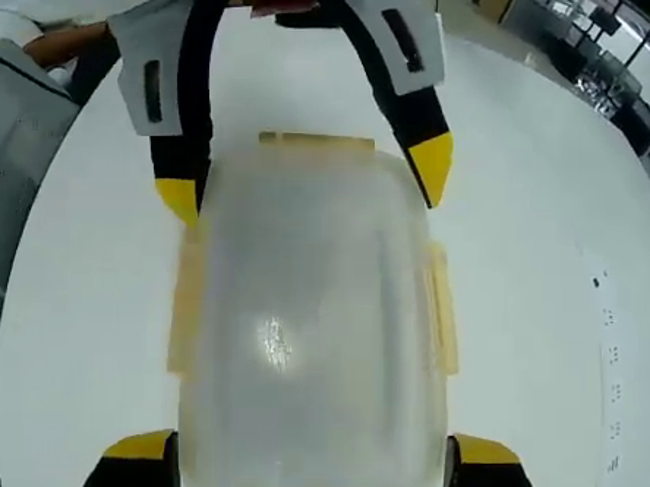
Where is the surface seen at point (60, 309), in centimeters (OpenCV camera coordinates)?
(-19.7, 4.1, 16.4)

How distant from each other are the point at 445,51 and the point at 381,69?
43.6cm

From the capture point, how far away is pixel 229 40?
13.47 inches

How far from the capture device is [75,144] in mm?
237

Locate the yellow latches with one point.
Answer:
[185, 301]

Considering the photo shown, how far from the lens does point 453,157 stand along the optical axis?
276 millimetres

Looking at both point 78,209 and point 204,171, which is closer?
point 204,171

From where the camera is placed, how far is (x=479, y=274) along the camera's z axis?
220mm

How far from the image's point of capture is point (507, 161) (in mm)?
293

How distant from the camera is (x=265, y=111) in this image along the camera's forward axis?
0.27 m

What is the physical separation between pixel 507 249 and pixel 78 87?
88.8cm

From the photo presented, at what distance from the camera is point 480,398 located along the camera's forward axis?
176 mm

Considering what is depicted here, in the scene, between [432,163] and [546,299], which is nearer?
[432,163]

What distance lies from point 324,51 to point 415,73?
30.5 cm

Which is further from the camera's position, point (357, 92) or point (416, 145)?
point (357, 92)

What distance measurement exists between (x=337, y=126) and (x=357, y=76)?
4.05 inches

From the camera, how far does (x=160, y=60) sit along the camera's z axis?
9.2cm

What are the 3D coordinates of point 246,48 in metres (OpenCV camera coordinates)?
(-0.094, -0.255, 0.330)
